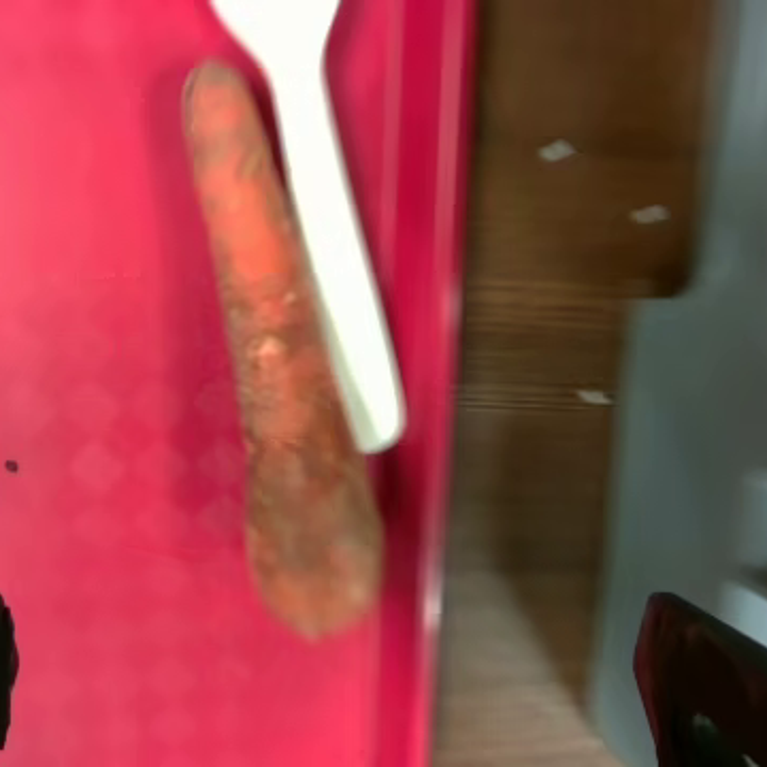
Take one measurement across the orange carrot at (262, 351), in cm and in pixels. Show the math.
True span: about 14.0 cm
Endpoints: (187, 79), (339, 630)
Span in the image = sqrt((339 - 187)^2 + (630 - 79)^2) = 572 px
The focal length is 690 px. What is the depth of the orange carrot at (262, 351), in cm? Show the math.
Distance from the camera = focal length * true span / span in the image = 690 * 14.0 / 572 = 16.9 cm
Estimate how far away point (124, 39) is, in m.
0.166
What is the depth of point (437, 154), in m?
0.179
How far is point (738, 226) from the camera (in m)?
0.164
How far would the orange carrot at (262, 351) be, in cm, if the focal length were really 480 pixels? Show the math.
Distance from the camera = focal length * true span / span in the image = 480 * 14.0 / 572 = 11.7 cm
